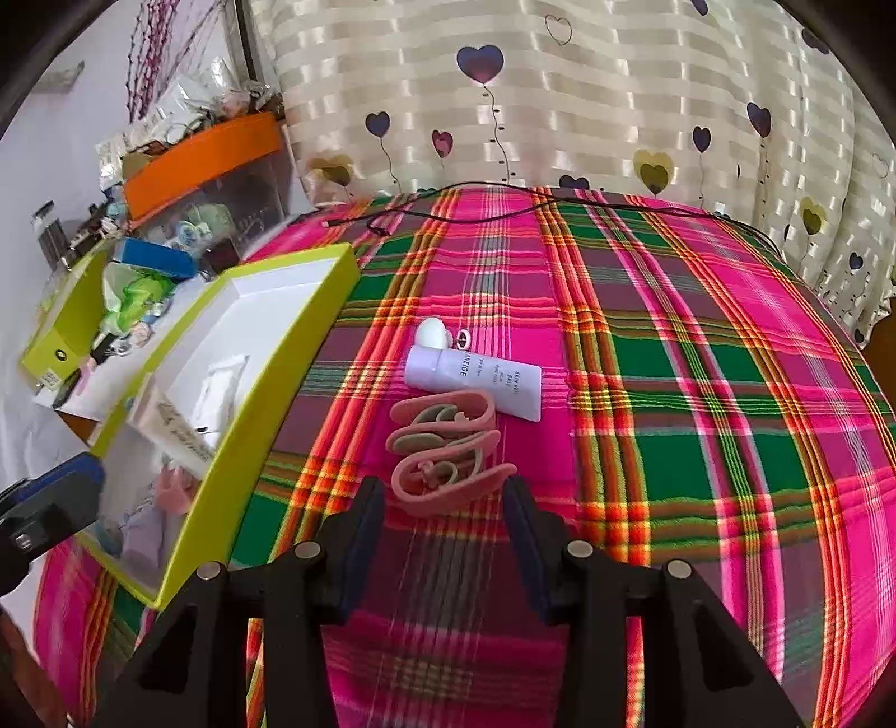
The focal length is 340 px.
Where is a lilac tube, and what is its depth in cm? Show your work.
Pixel: (476, 381)
Opposite edges: (407, 357), (540, 395)
Apparent size = sqrt((540 - 407)^2 + (395 - 357)^2) = 138 px
Actual size: about 6.9 cm
Depth = focal length * actual size / apparent size = 340 * 6.9 / 138 = 17.0 cm
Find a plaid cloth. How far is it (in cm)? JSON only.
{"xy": [700, 392], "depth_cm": 15.4}
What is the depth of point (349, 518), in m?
0.090
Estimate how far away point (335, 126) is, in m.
0.379
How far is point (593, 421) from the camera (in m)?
0.155
